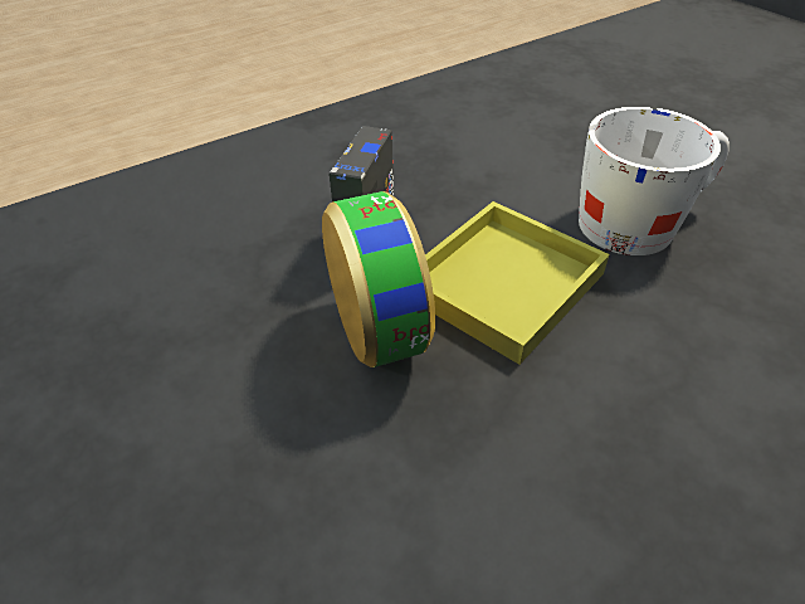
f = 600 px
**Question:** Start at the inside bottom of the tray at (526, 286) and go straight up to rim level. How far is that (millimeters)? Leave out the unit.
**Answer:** 12

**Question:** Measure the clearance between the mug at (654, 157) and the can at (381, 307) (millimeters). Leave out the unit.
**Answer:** 131

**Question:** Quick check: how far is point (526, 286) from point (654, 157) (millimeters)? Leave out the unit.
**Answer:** 132

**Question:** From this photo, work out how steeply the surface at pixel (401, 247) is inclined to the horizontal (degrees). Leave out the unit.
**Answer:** 31

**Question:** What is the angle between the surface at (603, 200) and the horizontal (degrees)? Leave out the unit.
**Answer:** 84

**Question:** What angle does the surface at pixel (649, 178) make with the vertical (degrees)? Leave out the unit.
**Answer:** 2

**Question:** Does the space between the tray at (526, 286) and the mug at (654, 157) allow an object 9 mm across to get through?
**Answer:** yep

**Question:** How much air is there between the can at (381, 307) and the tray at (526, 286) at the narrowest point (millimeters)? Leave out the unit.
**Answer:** 5

